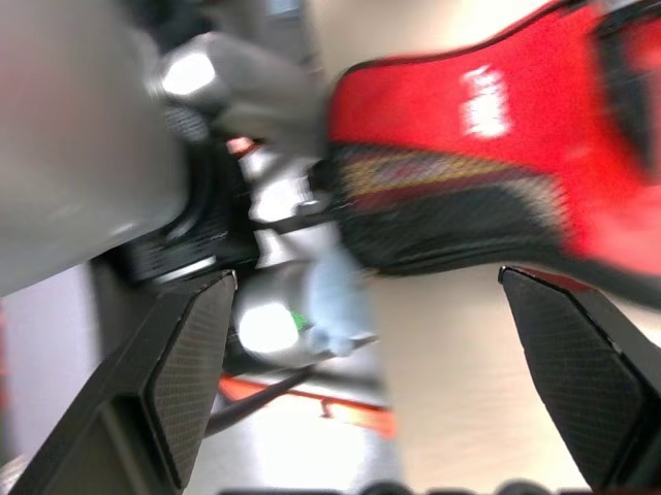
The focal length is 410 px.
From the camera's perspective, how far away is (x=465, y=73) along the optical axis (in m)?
0.201

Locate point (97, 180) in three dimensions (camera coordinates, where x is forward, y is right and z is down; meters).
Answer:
(0.182, -0.102, -0.030)

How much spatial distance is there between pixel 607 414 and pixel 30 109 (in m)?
0.196

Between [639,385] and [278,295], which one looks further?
[278,295]

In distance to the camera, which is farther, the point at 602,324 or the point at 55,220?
the point at 55,220

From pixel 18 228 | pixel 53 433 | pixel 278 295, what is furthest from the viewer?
pixel 278 295

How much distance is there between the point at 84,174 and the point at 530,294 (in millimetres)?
177

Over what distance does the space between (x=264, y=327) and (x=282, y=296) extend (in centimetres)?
2.8

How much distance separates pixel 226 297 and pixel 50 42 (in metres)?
0.142

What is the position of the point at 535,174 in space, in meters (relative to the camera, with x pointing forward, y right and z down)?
(0.186, 0.097, -0.033)

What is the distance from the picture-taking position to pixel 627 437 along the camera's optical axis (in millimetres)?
62

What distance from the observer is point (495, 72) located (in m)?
0.197

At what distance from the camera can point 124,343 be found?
6.6cm

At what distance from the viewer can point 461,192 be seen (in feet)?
0.639

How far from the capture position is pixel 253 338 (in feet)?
1.010

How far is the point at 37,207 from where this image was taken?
0.530ft

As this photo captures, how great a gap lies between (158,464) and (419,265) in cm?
15.3

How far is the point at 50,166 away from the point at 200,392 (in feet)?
0.436

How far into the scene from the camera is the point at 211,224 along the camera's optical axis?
0.280 metres

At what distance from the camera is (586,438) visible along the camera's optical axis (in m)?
0.072

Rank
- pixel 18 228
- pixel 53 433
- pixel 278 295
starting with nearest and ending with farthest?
pixel 53 433 < pixel 18 228 < pixel 278 295

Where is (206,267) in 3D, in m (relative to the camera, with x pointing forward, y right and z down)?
(0.285, -0.083, 0.015)

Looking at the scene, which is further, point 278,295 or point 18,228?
point 278,295
